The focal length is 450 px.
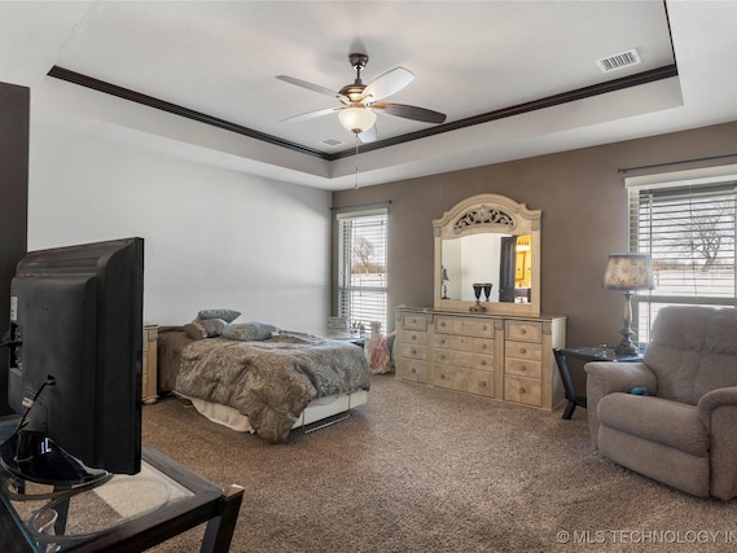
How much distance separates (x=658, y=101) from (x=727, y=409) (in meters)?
2.27

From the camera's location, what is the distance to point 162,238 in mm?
4928

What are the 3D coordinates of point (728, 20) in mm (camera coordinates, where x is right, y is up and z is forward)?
(1763, 1255, 2174)

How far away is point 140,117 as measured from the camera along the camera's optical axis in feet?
13.3

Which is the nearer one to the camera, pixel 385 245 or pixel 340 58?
pixel 340 58

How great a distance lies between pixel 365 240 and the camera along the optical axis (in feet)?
21.1

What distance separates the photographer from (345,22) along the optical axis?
2.82m

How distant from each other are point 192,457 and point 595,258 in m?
3.87

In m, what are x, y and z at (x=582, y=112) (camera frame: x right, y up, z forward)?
(1.80, 1.39, 3.77)

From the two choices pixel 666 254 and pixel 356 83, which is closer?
pixel 356 83

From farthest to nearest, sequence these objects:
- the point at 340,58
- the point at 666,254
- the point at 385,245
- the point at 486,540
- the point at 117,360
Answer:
the point at 385,245 > the point at 666,254 > the point at 340,58 > the point at 486,540 > the point at 117,360

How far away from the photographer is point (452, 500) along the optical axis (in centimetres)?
252

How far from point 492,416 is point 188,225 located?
3.79 metres

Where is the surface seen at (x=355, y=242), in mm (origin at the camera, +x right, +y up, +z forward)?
(-183, 487, 6557)

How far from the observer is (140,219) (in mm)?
4760

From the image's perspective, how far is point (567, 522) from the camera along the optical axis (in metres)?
2.29

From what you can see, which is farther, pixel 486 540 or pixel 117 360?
pixel 486 540

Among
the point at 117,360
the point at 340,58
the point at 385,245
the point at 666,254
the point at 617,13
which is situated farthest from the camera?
the point at 385,245

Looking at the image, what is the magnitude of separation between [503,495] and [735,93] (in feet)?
10.1

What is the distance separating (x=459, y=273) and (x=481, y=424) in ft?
6.64

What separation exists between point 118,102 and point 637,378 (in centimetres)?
463

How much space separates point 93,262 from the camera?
2.89 ft

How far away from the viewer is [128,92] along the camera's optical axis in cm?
393
